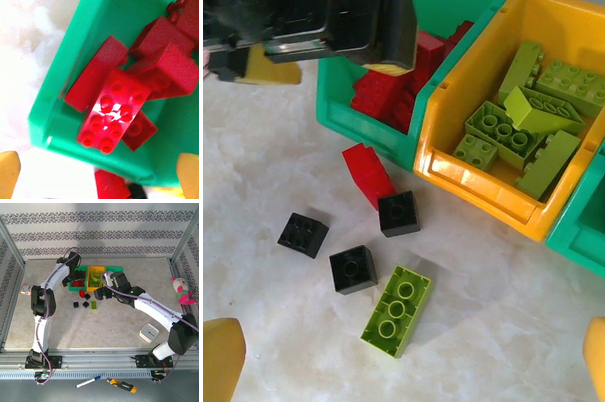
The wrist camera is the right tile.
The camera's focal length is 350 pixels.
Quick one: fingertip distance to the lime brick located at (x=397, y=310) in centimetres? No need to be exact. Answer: approximately 19 cm
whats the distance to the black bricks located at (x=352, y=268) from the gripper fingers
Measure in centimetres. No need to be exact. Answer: approximately 20 cm
